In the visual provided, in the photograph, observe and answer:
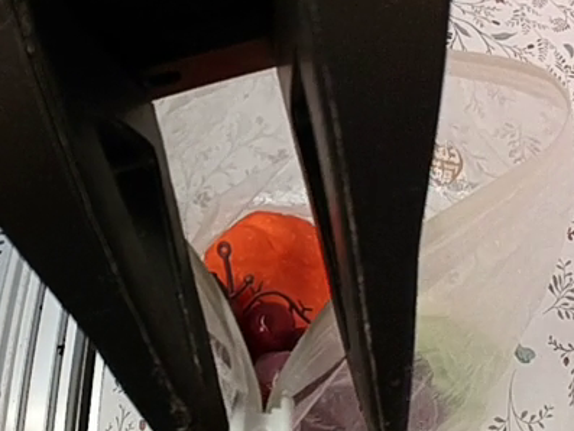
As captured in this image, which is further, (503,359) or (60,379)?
(60,379)

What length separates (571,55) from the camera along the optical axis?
0.459 m

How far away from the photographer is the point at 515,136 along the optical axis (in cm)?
41.1

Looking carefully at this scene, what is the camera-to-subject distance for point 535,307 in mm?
332

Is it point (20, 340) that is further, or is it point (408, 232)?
point (20, 340)

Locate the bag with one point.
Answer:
(503, 201)

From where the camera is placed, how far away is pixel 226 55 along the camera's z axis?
9.5 centimetres

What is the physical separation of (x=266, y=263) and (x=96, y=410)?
0.209m

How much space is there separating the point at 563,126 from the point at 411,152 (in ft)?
1.402

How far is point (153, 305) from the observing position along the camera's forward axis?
66 millimetres

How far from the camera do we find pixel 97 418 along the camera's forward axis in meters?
0.333

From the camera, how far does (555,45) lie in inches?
18.48

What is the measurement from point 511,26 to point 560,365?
1.204 ft

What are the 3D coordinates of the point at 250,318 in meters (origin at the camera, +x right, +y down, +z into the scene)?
(-0.016, 0.047, 0.222)

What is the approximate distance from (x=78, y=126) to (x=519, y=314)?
347 mm

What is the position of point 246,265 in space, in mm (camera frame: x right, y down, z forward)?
(-19, 24, 236)

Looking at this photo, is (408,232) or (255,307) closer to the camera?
(408,232)

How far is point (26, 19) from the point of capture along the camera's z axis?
0.152 ft
